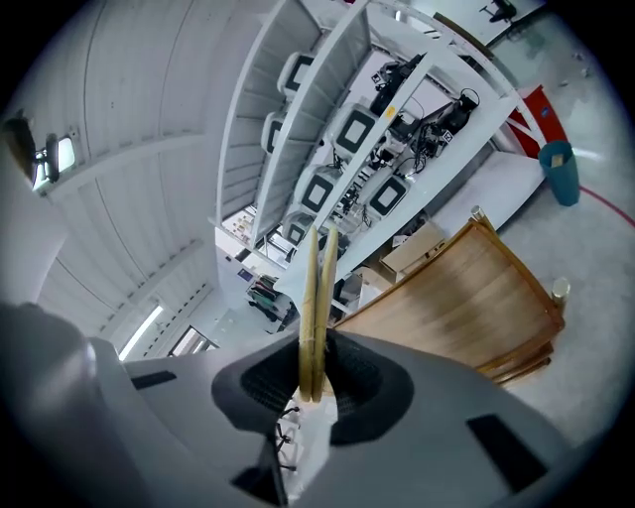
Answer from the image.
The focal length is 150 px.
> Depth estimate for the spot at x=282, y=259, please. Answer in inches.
approximately 228.9 inches
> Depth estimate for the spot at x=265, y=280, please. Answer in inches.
approximately 166.3 inches
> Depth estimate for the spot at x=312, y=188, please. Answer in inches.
approximately 36.3 inches
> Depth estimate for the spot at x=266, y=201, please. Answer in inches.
approximately 40.0 inches
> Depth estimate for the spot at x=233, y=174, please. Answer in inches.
approximately 43.2 inches
